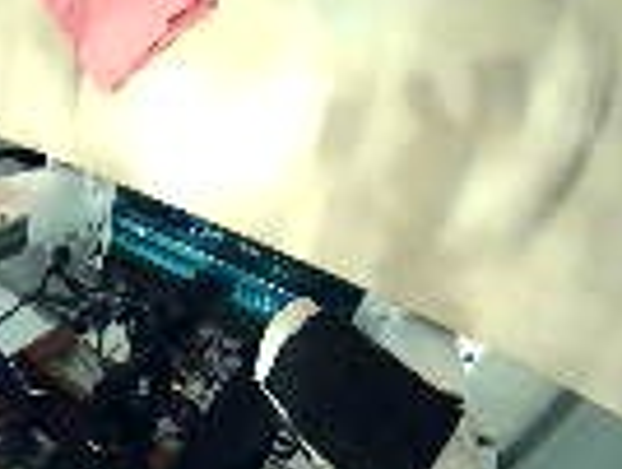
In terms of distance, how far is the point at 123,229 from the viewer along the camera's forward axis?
41.6 cm

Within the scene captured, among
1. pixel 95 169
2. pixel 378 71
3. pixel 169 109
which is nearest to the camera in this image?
pixel 378 71

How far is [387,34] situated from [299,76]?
76mm

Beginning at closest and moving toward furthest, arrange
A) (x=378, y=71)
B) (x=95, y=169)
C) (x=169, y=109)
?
(x=378, y=71) < (x=169, y=109) < (x=95, y=169)

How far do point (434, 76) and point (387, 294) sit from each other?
0.179 meters

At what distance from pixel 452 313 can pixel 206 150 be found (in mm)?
261

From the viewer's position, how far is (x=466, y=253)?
294 millimetres

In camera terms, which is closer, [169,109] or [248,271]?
[169,109]

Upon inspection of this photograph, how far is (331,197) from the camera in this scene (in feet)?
0.995

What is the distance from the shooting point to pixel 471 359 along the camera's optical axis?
0.350m

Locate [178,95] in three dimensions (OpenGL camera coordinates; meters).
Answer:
(-0.115, 0.132, -0.298)

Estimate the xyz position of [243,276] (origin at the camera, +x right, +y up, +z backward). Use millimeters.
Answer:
(-75, -48, -398)

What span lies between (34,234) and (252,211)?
25.2 cm

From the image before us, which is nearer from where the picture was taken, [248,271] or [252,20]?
[252,20]

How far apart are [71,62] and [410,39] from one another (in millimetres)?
340

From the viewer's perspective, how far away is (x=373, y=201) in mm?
298

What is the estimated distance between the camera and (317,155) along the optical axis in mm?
294

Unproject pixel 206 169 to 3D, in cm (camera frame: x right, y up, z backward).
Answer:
(-9.4, 6.2, -31.7)

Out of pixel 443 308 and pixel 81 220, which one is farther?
pixel 81 220

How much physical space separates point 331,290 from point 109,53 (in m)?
0.339

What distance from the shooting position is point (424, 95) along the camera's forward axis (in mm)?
265

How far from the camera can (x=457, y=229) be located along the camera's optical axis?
290 millimetres

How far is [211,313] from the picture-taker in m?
0.407
